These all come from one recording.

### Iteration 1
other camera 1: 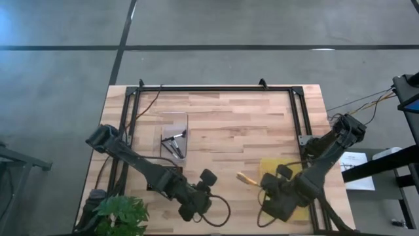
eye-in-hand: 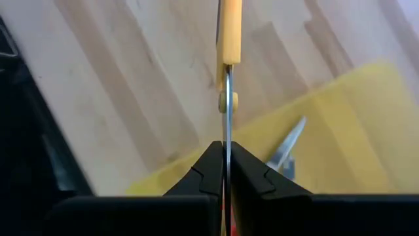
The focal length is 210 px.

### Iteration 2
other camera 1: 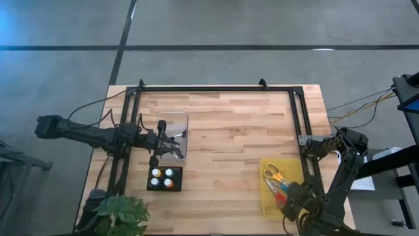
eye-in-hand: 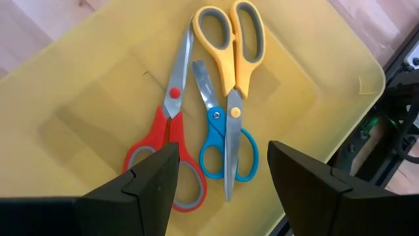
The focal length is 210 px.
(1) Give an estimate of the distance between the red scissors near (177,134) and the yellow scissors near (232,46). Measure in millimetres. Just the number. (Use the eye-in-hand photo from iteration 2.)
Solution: 105
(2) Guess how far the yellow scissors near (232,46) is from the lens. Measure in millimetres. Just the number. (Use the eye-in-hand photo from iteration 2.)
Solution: 216
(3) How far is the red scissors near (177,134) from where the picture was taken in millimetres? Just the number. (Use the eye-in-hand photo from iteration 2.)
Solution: 192
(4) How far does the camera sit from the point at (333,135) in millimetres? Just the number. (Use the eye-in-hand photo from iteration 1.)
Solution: 237
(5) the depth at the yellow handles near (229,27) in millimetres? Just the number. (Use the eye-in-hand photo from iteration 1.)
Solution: 100
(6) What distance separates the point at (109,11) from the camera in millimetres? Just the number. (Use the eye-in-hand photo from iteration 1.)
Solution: 246
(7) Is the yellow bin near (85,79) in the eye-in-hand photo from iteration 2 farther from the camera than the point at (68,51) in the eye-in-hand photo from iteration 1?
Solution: Nope
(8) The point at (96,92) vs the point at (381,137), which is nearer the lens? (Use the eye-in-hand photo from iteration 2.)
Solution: point at (96,92)
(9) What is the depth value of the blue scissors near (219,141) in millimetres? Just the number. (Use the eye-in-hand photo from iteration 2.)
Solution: 201
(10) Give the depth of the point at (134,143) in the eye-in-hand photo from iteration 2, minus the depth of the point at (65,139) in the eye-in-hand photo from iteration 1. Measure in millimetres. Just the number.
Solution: -60
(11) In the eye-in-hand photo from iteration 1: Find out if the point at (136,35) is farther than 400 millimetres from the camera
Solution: Nope
